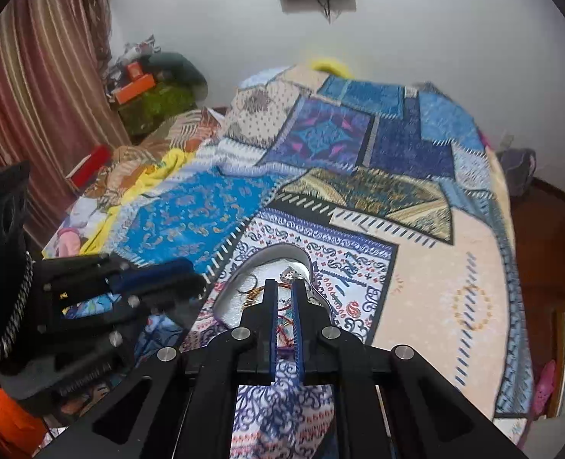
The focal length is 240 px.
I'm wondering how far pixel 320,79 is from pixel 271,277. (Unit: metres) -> 0.680
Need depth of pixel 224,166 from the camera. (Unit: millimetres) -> 469
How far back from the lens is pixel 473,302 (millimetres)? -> 185
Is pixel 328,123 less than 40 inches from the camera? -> Yep.
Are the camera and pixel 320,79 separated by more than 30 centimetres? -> Yep.
